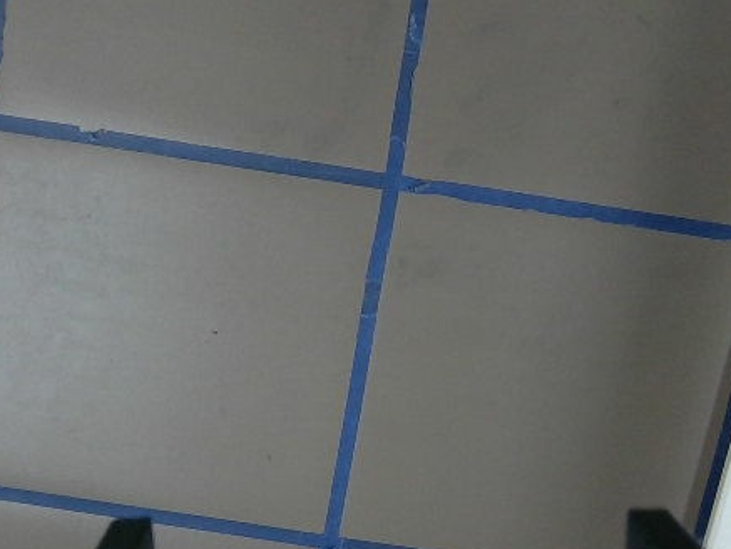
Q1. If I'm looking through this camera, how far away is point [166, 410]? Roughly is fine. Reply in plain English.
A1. Point [166, 410] sits about 49cm away.

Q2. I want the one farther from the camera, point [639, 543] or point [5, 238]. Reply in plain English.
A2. It would be point [5, 238].

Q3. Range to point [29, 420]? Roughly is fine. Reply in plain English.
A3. 49cm.

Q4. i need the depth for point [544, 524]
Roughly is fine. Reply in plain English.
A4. Close to 52cm.

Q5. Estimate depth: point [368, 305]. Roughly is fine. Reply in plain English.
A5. Its depth is about 48cm.

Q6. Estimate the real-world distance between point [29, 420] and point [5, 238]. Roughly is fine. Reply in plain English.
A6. Around 12cm.

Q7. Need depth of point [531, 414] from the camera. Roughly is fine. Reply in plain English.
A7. 50cm, roughly.

